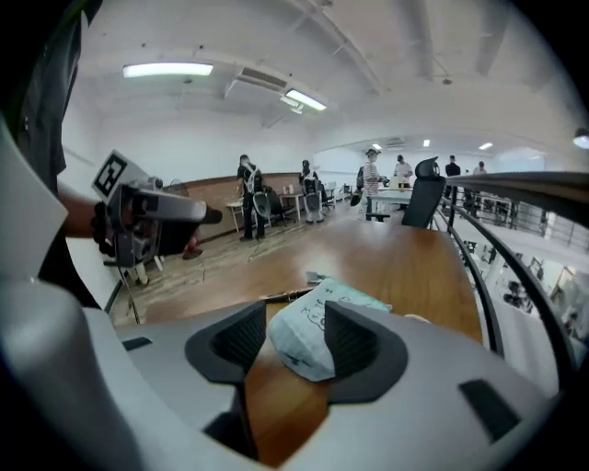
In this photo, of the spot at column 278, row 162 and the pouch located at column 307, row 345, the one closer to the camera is the pouch located at column 307, row 345.
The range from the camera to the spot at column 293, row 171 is 416 centimetres.
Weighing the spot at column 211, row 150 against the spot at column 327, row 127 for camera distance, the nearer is the spot at column 211, row 150.
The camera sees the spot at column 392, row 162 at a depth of 399 centimetres.
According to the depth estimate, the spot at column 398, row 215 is 317 centimetres from the camera.
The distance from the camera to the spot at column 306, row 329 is 15 centimetres.
